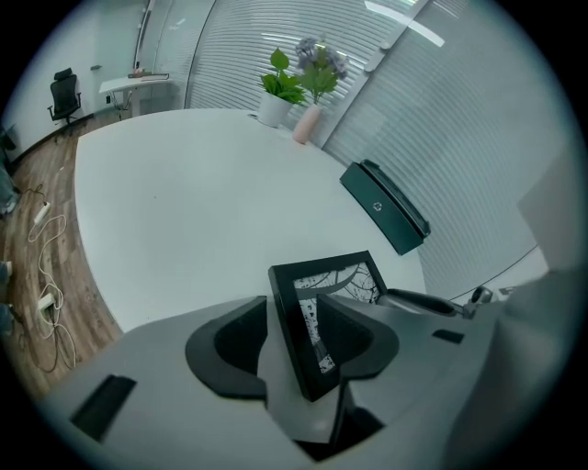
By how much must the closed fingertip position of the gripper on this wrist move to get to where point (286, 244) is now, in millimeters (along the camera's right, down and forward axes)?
(-15, -40, 36)

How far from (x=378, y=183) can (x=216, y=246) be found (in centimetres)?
34.9

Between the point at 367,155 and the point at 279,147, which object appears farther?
the point at 367,155

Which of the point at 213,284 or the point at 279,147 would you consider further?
the point at 279,147

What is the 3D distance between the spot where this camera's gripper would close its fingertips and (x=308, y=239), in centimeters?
7.2

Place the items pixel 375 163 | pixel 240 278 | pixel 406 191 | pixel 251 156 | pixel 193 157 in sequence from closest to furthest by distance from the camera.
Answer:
pixel 240 278 → pixel 193 157 → pixel 251 156 → pixel 375 163 → pixel 406 191

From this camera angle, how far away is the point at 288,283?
0.359 ft

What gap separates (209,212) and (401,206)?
0.36 metres

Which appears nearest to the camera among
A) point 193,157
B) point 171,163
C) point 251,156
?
point 171,163

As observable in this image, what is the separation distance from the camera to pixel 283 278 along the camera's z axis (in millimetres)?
110

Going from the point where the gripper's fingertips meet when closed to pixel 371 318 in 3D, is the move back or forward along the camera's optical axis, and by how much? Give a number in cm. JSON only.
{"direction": "back", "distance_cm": 5.7}

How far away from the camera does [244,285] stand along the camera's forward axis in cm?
10.4

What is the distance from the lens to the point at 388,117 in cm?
31.2

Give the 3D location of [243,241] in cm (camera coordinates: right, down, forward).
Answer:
(-4.6, 0.9, 12.6)

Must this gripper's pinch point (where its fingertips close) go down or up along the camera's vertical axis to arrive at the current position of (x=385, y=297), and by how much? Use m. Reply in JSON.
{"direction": "down", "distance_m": 0.023}

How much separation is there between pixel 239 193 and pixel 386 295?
216mm

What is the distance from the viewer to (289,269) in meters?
0.12

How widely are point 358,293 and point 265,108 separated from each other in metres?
0.52

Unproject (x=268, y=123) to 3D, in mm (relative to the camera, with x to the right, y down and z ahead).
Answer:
(-78, -351, 375)

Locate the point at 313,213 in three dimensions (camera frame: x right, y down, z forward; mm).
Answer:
(30, -28, 201)

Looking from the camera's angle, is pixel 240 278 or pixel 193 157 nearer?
pixel 240 278

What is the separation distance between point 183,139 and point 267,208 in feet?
0.66

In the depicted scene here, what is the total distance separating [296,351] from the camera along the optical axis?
3.23 inches

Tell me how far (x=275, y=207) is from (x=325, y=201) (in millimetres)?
105

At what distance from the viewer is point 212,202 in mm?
134

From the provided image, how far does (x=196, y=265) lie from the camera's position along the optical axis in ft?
0.31

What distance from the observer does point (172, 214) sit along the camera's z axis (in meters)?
0.11
